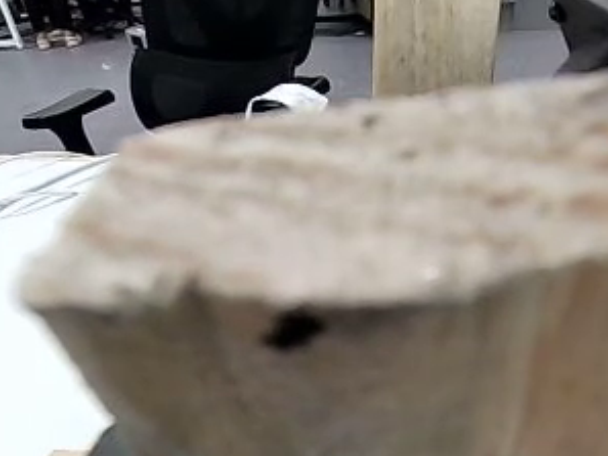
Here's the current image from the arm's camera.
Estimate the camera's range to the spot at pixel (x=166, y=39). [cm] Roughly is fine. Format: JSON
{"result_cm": 163}

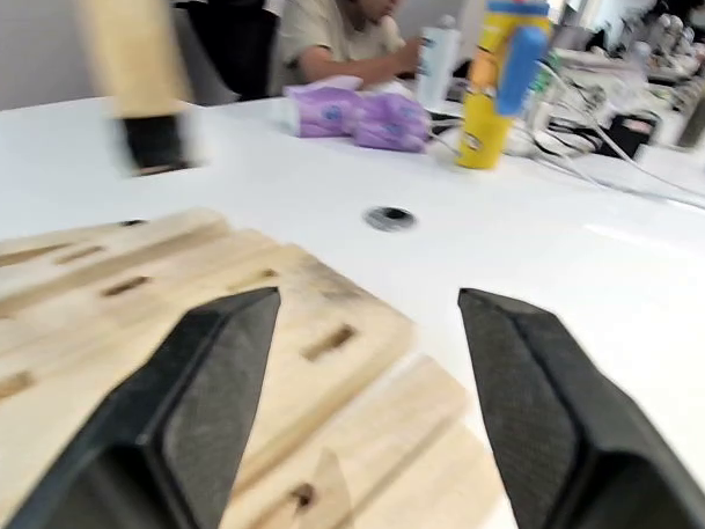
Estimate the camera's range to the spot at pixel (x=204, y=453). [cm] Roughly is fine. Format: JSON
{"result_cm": 6}

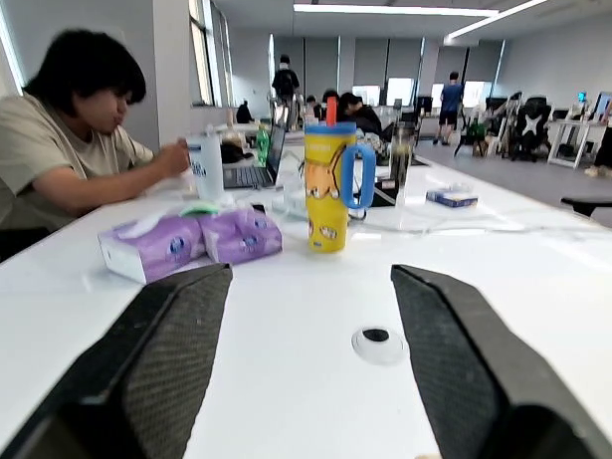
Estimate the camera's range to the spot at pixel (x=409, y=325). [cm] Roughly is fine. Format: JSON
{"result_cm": 9}

